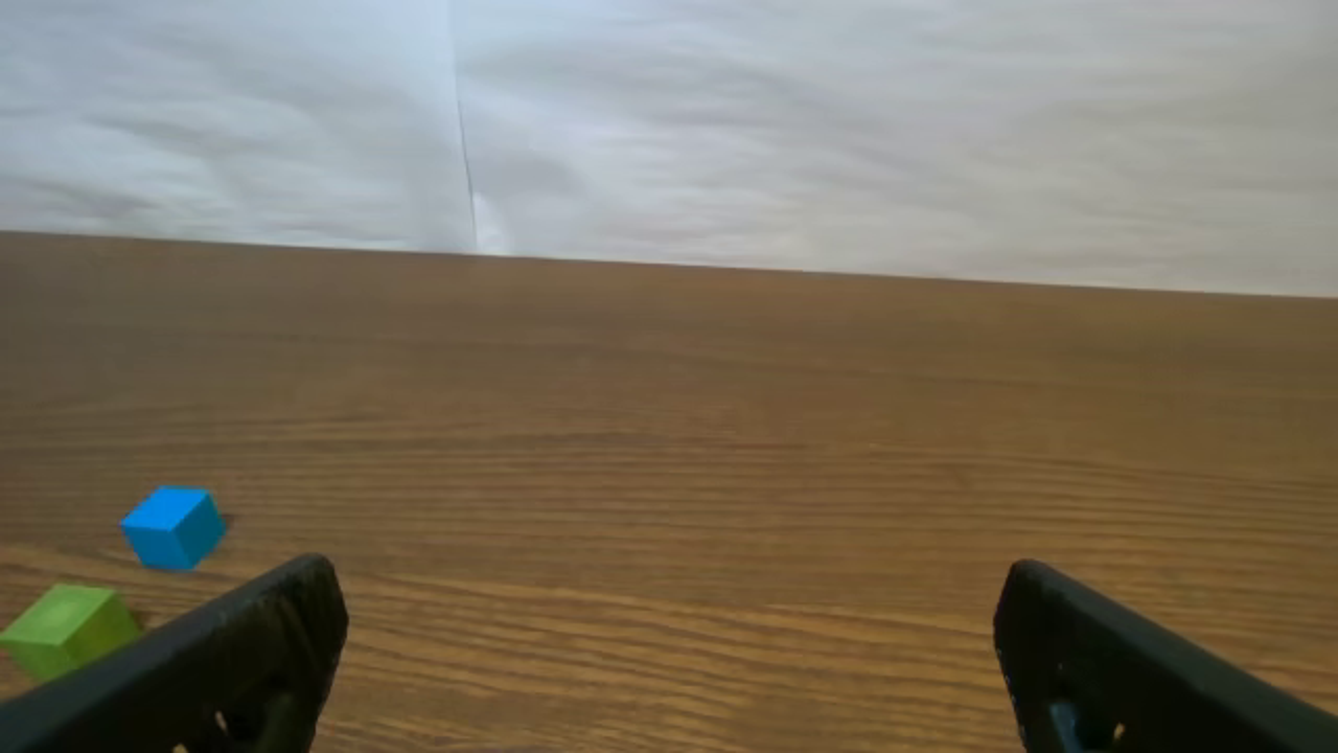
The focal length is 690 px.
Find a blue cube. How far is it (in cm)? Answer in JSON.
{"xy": [172, 530], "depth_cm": 30.8}
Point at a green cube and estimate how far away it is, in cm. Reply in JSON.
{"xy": [67, 624], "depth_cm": 26.1}
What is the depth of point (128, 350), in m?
0.490
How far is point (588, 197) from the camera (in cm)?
60.9
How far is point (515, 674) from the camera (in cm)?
28.0
